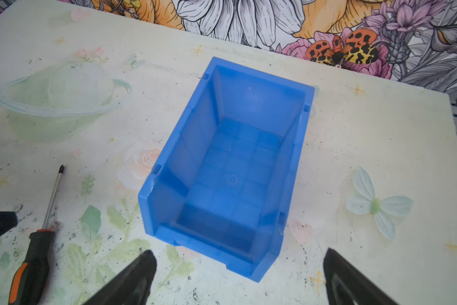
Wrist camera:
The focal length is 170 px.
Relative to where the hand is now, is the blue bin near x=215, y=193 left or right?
Left
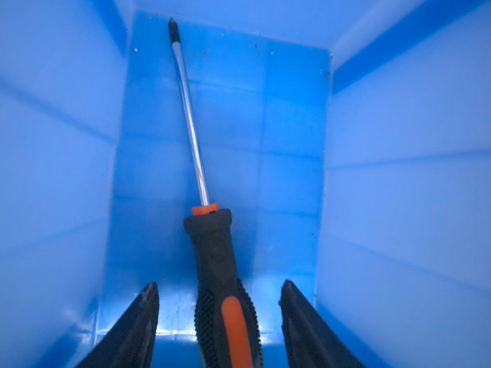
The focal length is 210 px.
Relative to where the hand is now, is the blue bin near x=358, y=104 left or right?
Right
